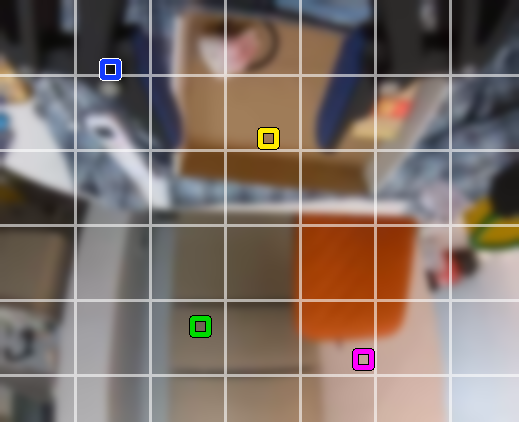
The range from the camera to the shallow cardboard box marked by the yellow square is 0.329 metres.
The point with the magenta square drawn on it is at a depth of 1.377 metres.
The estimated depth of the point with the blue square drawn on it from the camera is 0.064 metres.
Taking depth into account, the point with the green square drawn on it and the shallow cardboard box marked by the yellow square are 0.809 metres apart.
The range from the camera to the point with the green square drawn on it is 0.947 metres.
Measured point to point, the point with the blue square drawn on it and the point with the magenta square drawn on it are 1.667 metres apart.
